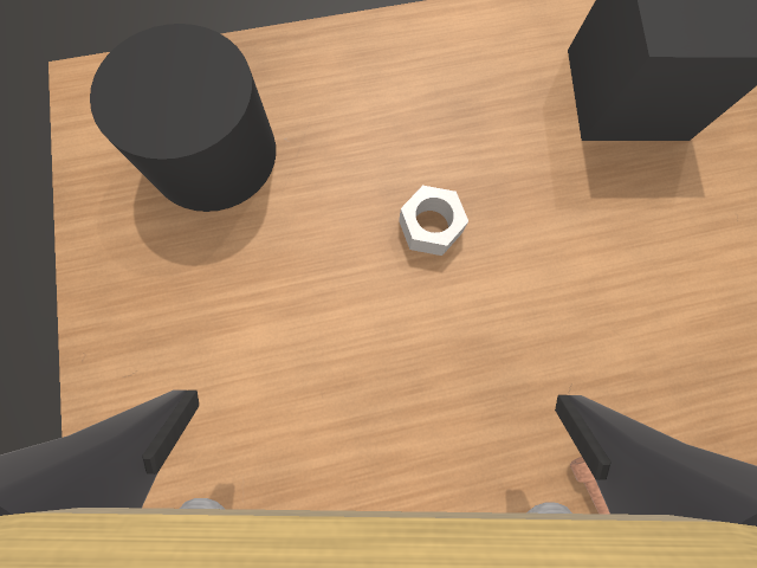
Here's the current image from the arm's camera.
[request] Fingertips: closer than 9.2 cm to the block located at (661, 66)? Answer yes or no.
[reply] No.
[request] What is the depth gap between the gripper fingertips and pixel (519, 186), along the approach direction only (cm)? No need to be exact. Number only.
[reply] 8
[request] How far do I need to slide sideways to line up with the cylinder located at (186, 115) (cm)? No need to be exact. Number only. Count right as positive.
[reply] -5
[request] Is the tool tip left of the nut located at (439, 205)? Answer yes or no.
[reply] Yes.
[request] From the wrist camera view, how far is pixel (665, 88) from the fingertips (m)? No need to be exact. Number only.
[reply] 0.13
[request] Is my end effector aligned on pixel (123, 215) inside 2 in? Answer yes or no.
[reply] No.
